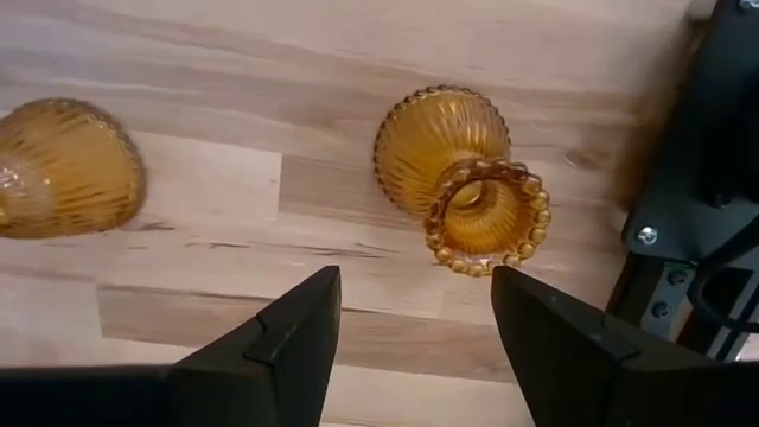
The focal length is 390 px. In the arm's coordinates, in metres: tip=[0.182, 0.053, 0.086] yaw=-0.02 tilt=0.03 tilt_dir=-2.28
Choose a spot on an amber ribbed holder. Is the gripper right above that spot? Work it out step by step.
Amber ribbed holder: pixel (72, 173)
Spot straight below the gripper: (416, 203)
Offset right in the picture ≈ -0.150 m
Offset up in the picture ≈ 0.011 m
Picture right, in the arm's axes = (cos(yaw), sin(yaw)) = (cos(-0.02), sin(-0.02)) = (1.000, -0.020)
Picture up, in the arm's axes = (-sin(yaw), cos(yaw)) = (0.020, 1.000)
Move = offset right × picture right + offset up × picture up = -0.150 × (1.000, -0.020) + 0.011 × (0.020, 1.000) = (-0.150, 0.014) m
New position = tip + move = (0.182, 0.053) + (-0.150, 0.014) = (0.032, 0.067) m
Distance to move = √((-0.150)² + 0.014²) = 0.151 m
Lined up (within 0.02 m)? 0.151 ≥ 0.02, so no
